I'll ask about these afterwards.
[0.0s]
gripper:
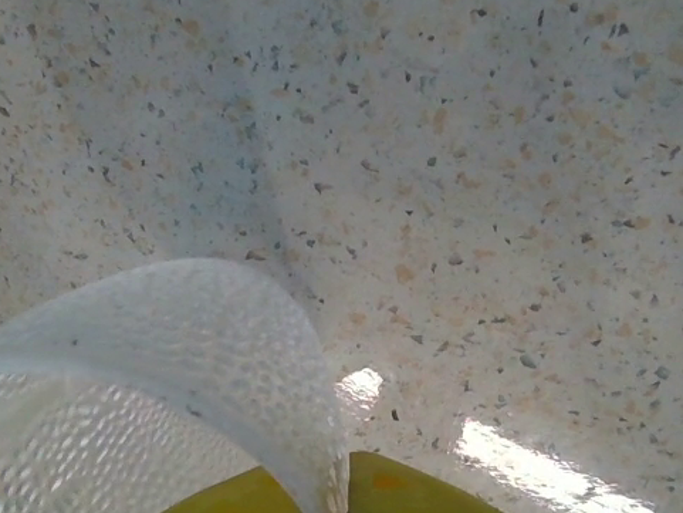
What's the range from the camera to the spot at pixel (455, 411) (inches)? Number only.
5.5

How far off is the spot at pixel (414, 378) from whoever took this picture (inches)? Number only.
5.5

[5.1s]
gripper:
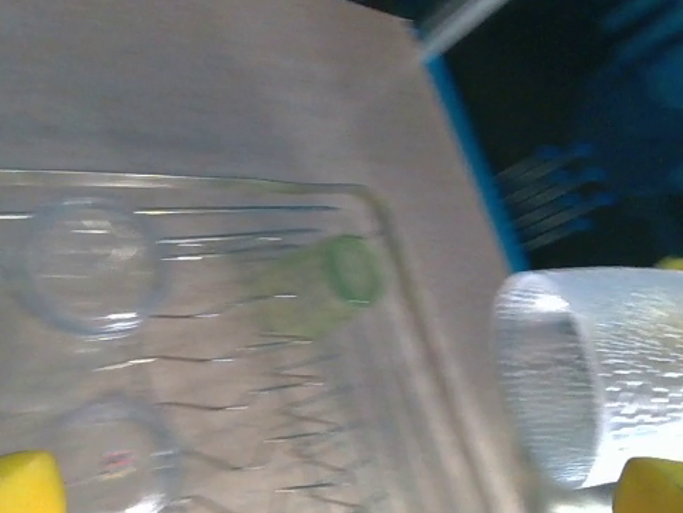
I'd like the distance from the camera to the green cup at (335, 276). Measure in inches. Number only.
15.2

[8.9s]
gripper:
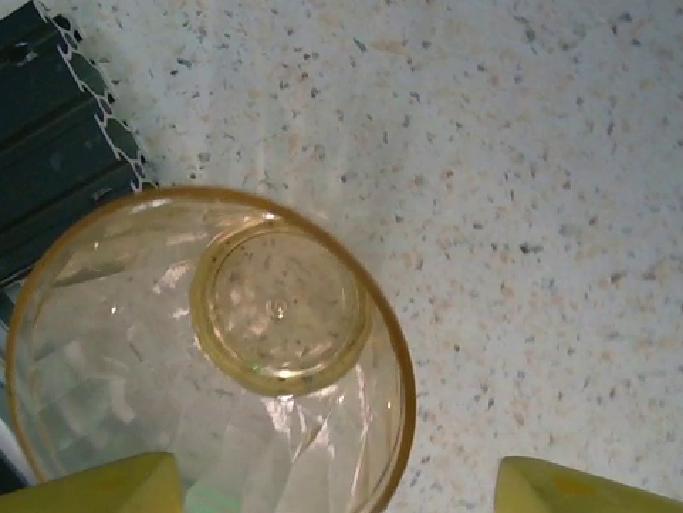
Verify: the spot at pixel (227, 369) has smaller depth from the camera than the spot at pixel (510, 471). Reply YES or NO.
NO

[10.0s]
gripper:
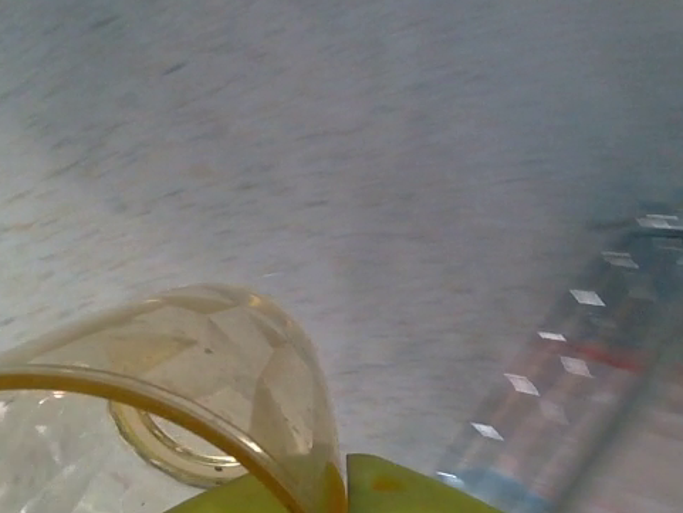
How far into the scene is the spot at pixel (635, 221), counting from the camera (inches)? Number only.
13.4

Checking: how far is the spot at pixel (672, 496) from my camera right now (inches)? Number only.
7.5

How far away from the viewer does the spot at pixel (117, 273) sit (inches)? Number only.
9.1

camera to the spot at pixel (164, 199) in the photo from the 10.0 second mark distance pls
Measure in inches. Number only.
9.4

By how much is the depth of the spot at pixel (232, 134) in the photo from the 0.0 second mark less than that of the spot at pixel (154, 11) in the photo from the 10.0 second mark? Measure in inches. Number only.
4.0

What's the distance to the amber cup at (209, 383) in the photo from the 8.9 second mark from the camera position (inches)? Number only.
6.8

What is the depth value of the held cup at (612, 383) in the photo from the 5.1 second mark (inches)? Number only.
6.4

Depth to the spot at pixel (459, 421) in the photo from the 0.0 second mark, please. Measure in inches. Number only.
5.5

